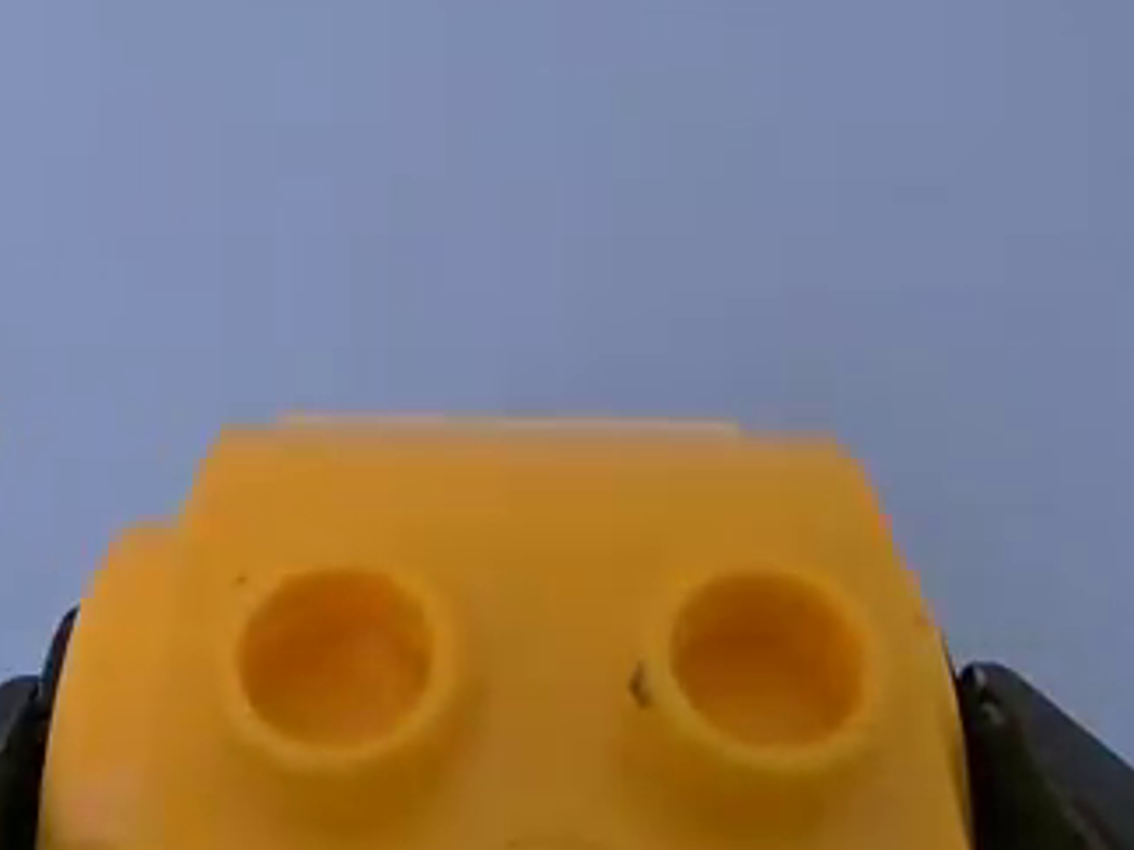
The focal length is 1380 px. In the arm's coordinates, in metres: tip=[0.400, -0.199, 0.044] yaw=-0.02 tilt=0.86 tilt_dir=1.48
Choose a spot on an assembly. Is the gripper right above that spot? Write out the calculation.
Assembly: pixel (544, 764)
Spot straight below the gripper: (514, 753)
Offset right in the picture ~ -0.001 m
Offset up in the picture ~ -0.003 m
Picture right, in the arm's axes = (cos(yaw), sin(yaw)) = (cos(-0.02), sin(-0.02)) = (1.000, -0.020)
Picture up, in the arm's axes = (-sin(yaw), cos(yaw)) = (0.020, 1.000)
Move = offset right * picture right + offset up * picture up = -0.001 * (1.000, -0.020) + (-0.003) * (0.020, 1.000) = (-0.001, -0.003) m
Target = tip + move = (0.400, -0.199) + (-0.001, -0.003) = (0.399, -0.202) m
Length of the move = sqrt((-0.001)**2 + (-0.003)**2) = 0.003 m
Lined up (within 0.02 m)? 0.003 < 0.02, so yes
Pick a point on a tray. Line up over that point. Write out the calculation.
Tray: pixel (537, 131)
Spot straight below the gripper: (514, 753)
Offset right in the picture ~ 0.009 m
Offset up in the picture ~ 0.090 m
Picture right, in the arm's axes = (cos(yaw), sin(yaw)) = (cos(-0.02), sin(-0.02)) = (1.000, -0.020)
Picture up, in the arm's axes = (-sin(yaw), cos(yaw)) = (0.020, 1.000)
Move = offset right * picture right + offset up * picture up = 0.009 * (1.000, -0.020) + 0.090 * (0.020, 1.000) = (0.011, 0.090) m
Target = tip + move = (0.400, -0.199) + (0.011, 0.090) = (0.411, -0.109) m
Length of the move = sqrt(0.011**2 + 0.090**2) = 0.091 m
Lined up before the move (within 0.02 m)? 0.091 >= 0.02, so no
